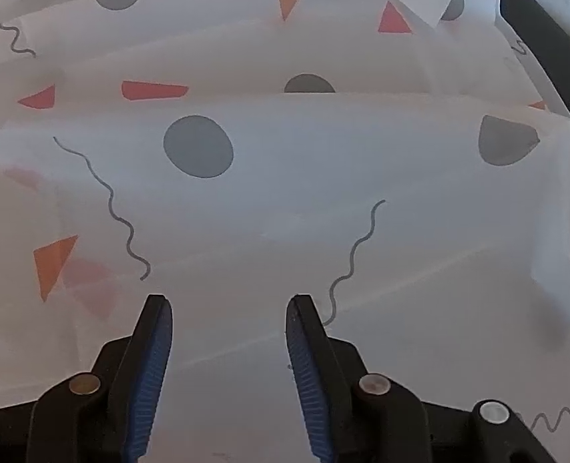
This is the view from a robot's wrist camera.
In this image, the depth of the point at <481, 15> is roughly 0.256 metres.
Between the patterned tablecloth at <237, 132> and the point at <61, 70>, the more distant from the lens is the point at <61, 70>.
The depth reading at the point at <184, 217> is 0.186 metres.
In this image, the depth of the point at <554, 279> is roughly 0.175 metres.
